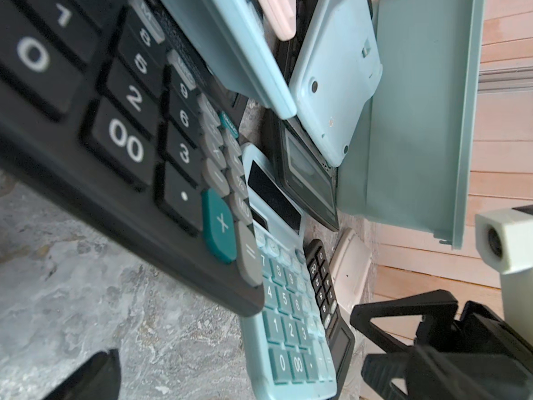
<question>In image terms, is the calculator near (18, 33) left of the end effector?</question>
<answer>yes</answer>
